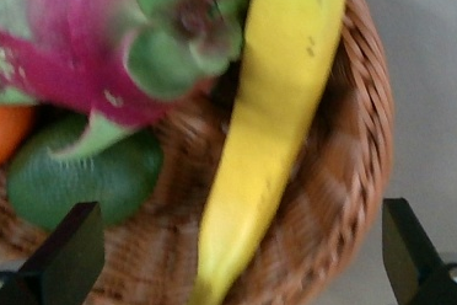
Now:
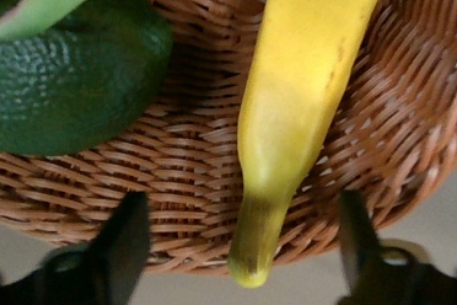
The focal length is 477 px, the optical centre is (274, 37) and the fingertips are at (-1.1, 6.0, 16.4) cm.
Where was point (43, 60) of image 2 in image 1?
[78, 171]
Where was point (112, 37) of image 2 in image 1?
[123, 158]
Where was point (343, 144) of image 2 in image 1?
[272, 245]
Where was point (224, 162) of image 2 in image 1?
[190, 252]
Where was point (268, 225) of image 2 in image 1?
[210, 300]
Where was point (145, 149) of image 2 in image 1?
[136, 236]
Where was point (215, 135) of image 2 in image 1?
[187, 231]
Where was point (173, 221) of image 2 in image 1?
[147, 292]
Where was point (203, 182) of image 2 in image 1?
[173, 265]
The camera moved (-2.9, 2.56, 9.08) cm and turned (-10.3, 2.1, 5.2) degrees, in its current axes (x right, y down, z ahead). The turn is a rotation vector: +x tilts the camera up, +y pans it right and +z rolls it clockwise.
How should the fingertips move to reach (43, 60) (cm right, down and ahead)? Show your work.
Match in image 1: (78, 171)
Lens distortion: small
With the camera's turn undone = (78, 171) rotated by (10.3, -2.1, -5.2) degrees = (74, 101)
Parallax in y = 101 - 60 = 41 px
Pixels from centre = 101 - 37 = 64 px
Depth = (focal length * move down - pixels from centre * move ahead) / parallax = (477 * 2.56 - 64 * 9.08) / 41 = (1221.12 - 581.12) / 41 = 640 / 41 = 15.6 cm
Right of the camera = (x - centre x) * depth / focal length = (43 - 274) * 15.6 / 477 = -7.6 cm
Down from the camera = (y - centre y) * depth / focal length = (60 - 37) * 15.6 / 477 = 0.8 cm
From the fingertips = (right, down, depth) - fingertips = (-7.6, 0.8, 15.6) - (-1.1, 6.0, 16.4) = (-6.5, -5.2, -0.8) cm
Would the fingertips close on that exact spot? no
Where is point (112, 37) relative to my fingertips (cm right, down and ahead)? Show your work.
Match in image 1: (123, 158)
Lens distortion: small
With the camera's turn undone = (123, 158) rotated by (10.3, -2.1, -5.2) degrees = (116, 84)
Parallax in y = 84 - 37 = 47 px
Pixels from centre = 84 - 37 = 47 px
Depth = (focal length * move down - pixels from centre * move ahead) / parallax = (477 * 2.56 - 47 * 9.08) / 47 = (1221.12 - 426.76) / 47 = 794.36 / 47 = 16.9 cm
Right of the camera = (x - centre x) * depth / focal length = (112 - 274) * 16.9 / 477 = -5.7 cm
Down from the camera = (y - centre y) * depth / focal length = (37 - 37) * 16.9 / 477 = 0.0 cm
From the fingertips = (right, down, depth) - fingertips = (-5.7, 0.0, 16.9) - (-1.1, 6.0, 16.4) = (-4.6, -6.0, 0.5) cm
Would the fingertips close on that exact spot? no
